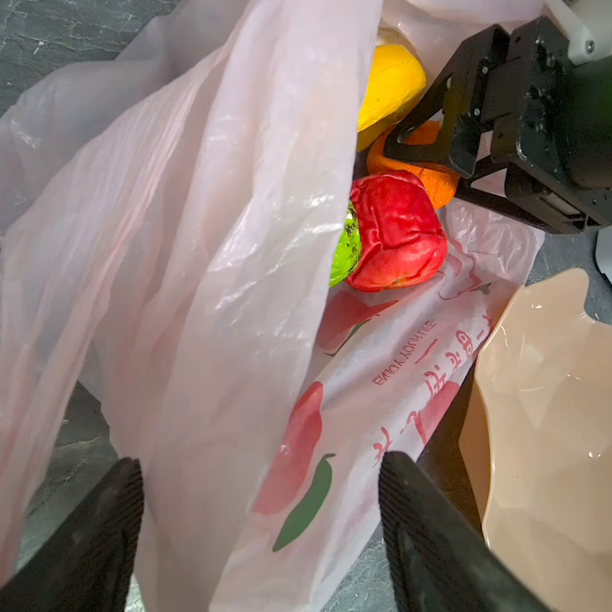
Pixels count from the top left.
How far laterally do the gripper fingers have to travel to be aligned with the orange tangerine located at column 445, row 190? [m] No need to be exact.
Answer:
Right 0.11 m.
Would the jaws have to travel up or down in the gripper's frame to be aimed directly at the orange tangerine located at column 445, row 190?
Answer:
Up.
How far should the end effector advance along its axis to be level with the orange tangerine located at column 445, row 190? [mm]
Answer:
About 161 mm.
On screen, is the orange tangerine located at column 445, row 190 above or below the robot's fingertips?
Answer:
Above.
